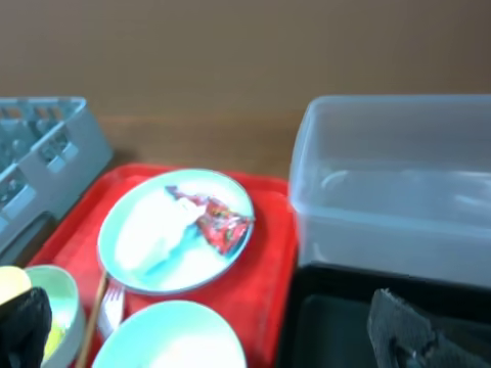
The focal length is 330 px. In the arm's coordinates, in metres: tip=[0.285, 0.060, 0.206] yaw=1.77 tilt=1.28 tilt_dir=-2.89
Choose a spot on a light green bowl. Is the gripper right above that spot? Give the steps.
Light green bowl: at (50, 277)
Spot straight below the gripper: below the image
Gap right in the image ≈ -0.199 m
Gap up in the image ≈ 0.142 m
Image right, in the arm's axes = (cos(yaw), sin(yaw)) = (cos(1.77), sin(1.77)) = (-0.198, 0.980)
Image up, in the arm's axes = (-sin(yaw), cos(yaw)) = (-0.980, -0.198)
Move = gap right · image right + gap up · image up = -0.199 · (-0.198, 0.980) + 0.142 · (-0.980, -0.198) = (-0.100, -0.223) m
Goal = tip + move = (0.285, 0.060) + (-0.100, -0.223) = (0.185, -0.163) m
Length of the move = √((-0.100)² + (-0.223)²) = 0.244 m
Lined up (within 0.02 m)? 0.244 ≥ 0.02, so no
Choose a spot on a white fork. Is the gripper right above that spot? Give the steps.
White fork: at (112, 313)
Spot straight below the gripper: below the image
Gap right in the image ≈ -0.136 m
Gap up in the image ≈ 0.113 m
Image right, in the arm's axes = (cos(yaw), sin(yaw)) = (cos(1.77), sin(1.77)) = (-0.198, 0.980)
Image up, in the arm's axes = (-sin(yaw), cos(yaw)) = (-0.980, -0.198)
Move = gap right · image right + gap up · image up = -0.136 · (-0.198, 0.980) + 0.113 · (-0.980, -0.198) = (-0.084, -0.156) m
Goal = tip + move = (0.285, 0.060) + (-0.084, -0.156) = (0.201, -0.096) m
Length of the move = √((-0.084)² + (-0.156)²) = 0.177 m
Lined up (within 0.02 m)? 0.177 ≥ 0.02, so no
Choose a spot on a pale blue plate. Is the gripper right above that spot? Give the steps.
Pale blue plate: at (136, 220)
Spot straight below the gripper: below the image
Gap right in the image ≈ -0.133 m
Gap up in the image ≈ 0.239 m
Image right, in the arm's axes = (cos(yaw), sin(yaw)) = (cos(1.77), sin(1.77)) = (-0.198, 0.980)
Image up, in the arm's axes = (-sin(yaw), cos(yaw)) = (-0.980, -0.198)
Move = gap right · image right + gap up · image up = -0.133 · (-0.198, 0.980) + 0.239 · (-0.980, -0.198) = (-0.208, -0.178) m
Goal = tip + move = (0.285, 0.060) + (-0.208, -0.178) = (0.077, -0.118) m
Length of the move = √((-0.208)² + (-0.178)²) = 0.274 m
Lined up (within 0.02 m)? 0.274 ≥ 0.02, so no
